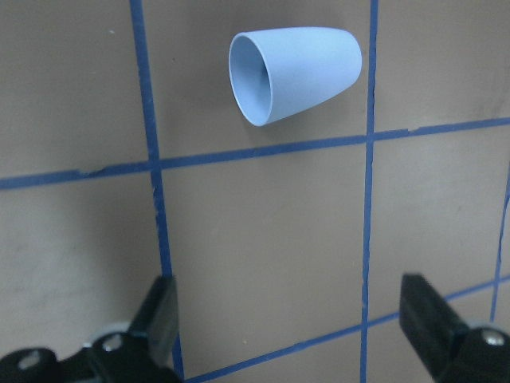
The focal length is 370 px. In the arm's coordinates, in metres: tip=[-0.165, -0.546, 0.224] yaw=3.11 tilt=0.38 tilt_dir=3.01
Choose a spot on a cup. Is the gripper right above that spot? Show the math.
Cup: at (285, 71)
Spot straight below the gripper: (194, 179)
Gap right in the picture ≈ 0.065 m
Gap up in the picture ≈ 0.096 m
Picture right, in the arm's axes = (cos(yaw), sin(yaw)) = (cos(3.11), sin(3.11)) = (-1.000, 0.032)
Picture up, in the arm's axes = (-sin(yaw), cos(yaw)) = (-0.032, -1.000)
Move = gap right × picture right + gap up × picture up = 0.065 × (-1.000, 0.032) + 0.096 × (-0.032, -1.000) = (-0.068, -0.094) m
Goal = tip + move = (-0.165, -0.546) + (-0.068, -0.094) = (-0.233, -0.640) m
Distance to move = √((-0.068)² + (-0.094)²) = 0.116 m
Lined up (within 0.02 m)? 0.116 ≥ 0.02, so no
